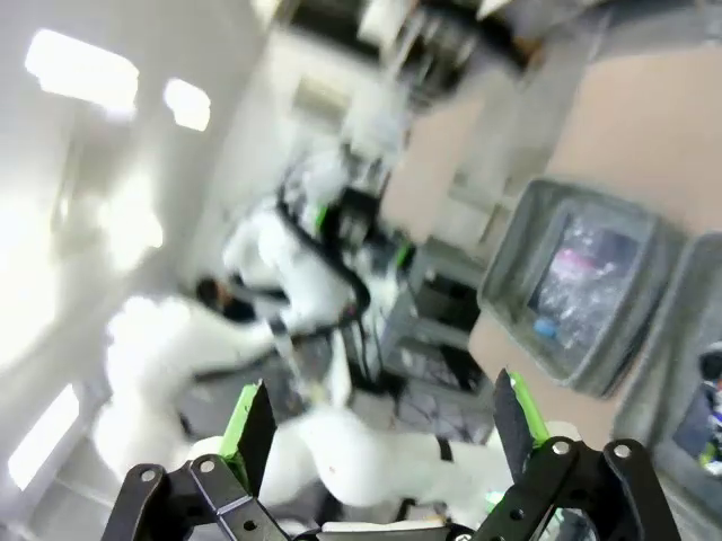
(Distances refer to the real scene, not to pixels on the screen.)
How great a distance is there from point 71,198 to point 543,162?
2.880m

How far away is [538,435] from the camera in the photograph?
0.331 ft

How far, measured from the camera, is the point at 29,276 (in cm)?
176.0

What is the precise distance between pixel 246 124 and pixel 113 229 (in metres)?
2.736

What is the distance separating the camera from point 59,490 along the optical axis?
2202 mm

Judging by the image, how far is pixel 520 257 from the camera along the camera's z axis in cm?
64.3

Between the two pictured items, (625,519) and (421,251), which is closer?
(625,519)

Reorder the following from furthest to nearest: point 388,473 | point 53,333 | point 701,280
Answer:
point 53,333 → point 388,473 → point 701,280

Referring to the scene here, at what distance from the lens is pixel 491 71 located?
3.542m

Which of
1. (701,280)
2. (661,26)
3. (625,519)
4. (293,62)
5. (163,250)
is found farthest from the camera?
(293,62)

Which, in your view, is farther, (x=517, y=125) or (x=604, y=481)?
(x=517, y=125)

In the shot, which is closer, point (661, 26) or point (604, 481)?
point (604, 481)

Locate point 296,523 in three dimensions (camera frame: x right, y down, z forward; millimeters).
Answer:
(-495, 1916, 2844)

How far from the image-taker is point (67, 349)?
2374 mm

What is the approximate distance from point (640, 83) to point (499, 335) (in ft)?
1.626

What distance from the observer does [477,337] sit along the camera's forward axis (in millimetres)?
768

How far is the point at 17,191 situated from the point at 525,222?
82.91 inches

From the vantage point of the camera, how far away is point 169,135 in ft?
10.279

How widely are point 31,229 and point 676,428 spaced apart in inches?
98.08

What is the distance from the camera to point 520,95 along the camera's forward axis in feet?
9.376

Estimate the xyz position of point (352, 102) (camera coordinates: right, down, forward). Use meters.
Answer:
(-0.084, -2.285, 4.970)

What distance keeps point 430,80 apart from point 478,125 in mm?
3295

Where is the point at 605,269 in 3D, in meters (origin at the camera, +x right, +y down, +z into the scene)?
(0.328, -0.014, 0.484)
